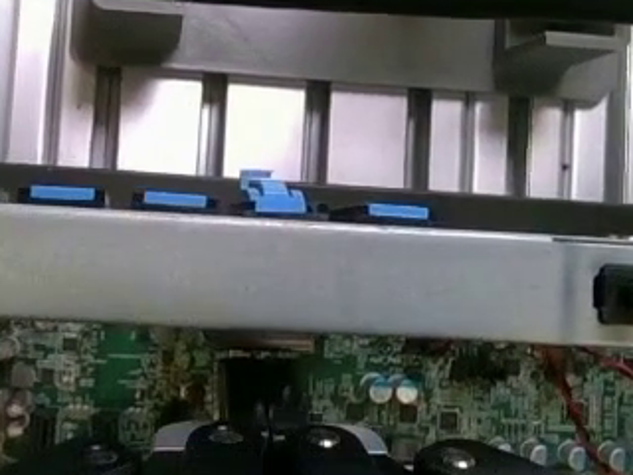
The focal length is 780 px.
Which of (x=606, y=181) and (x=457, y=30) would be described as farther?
(x=606, y=181)

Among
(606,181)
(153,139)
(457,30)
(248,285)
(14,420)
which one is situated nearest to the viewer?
(248,285)

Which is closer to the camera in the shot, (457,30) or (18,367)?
(18,367)

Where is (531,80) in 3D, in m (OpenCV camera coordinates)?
(0.081, -0.060, 0.308)

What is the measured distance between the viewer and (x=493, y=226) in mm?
294

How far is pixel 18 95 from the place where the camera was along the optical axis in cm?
26.9

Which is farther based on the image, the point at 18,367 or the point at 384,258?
the point at 18,367

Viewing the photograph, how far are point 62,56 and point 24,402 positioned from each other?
12.4cm

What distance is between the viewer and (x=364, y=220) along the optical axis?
0.466 feet

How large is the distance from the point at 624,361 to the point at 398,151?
10.9 cm

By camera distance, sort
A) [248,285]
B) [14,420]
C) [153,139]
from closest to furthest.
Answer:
[248,285]
[14,420]
[153,139]

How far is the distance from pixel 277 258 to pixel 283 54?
0.609 ft

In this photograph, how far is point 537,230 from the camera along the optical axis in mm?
297

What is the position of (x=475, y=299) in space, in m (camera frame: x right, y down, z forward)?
(0.024, 0.009, 0.125)

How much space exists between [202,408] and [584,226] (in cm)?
15.2

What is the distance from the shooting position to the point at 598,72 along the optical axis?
31.5 cm

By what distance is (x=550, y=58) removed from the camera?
0.947ft

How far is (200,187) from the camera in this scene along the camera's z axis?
27.2 centimetres

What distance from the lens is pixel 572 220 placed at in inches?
11.78

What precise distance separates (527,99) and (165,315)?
236mm

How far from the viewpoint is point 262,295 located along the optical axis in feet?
0.383

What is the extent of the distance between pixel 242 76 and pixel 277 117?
0.021m

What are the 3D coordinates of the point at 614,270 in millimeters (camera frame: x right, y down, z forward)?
(46, 5, 131)
